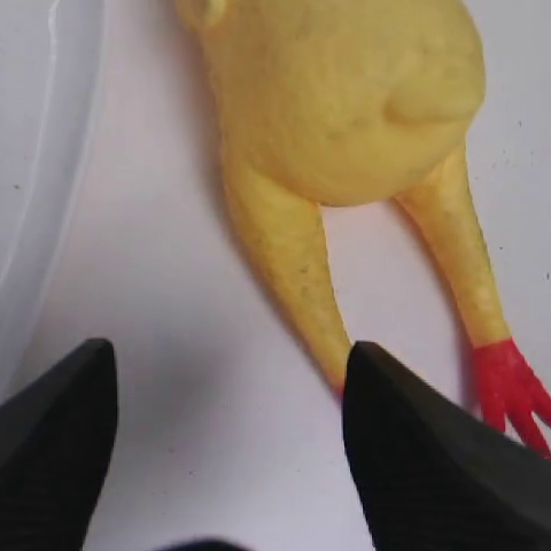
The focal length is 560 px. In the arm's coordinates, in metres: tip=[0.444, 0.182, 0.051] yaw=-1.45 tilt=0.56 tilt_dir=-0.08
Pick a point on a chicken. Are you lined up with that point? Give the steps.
Chicken: pixel (349, 100)
Going straight down, the gripper lands at: (202, 395)
Gap right in the picture: about 0.026 m
Gap up in the picture: about 0.071 m
Picture right, in the arm's axes = (cos(yaw), sin(yaw)) = (cos(-1.45), sin(-1.45)) = (0.121, -0.993)
Picture up, in the arm's axes = (-sin(yaw), cos(yaw)) = (0.993, 0.121)
Move = gap right * picture right + gap up * picture up = 0.026 * (0.121, -0.993) + 0.071 * (0.993, 0.121) = (0.074, -0.017) m
Target = tip + move = (0.444, 0.182) + (0.074, -0.017) = (0.518, 0.165) m
Length of the move = sqrt(0.074^2 + (-0.017)^2) = 0.076 m
Lined up (within 0.02 m)? 0.076 >= 0.02, so no
